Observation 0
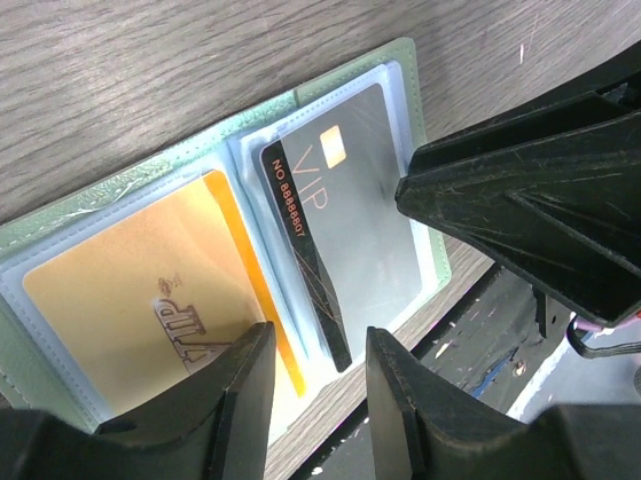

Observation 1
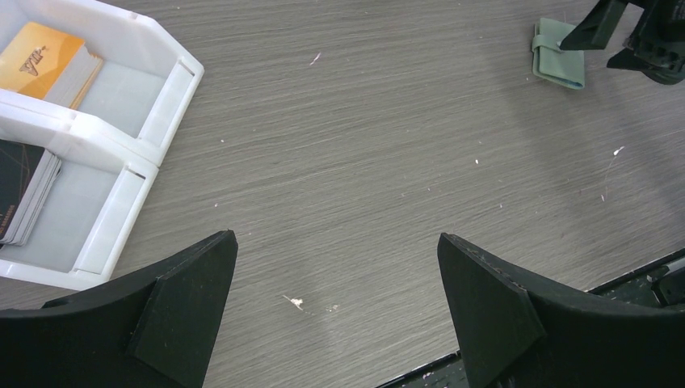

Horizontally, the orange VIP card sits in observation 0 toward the left.
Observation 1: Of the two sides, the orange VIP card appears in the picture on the left.
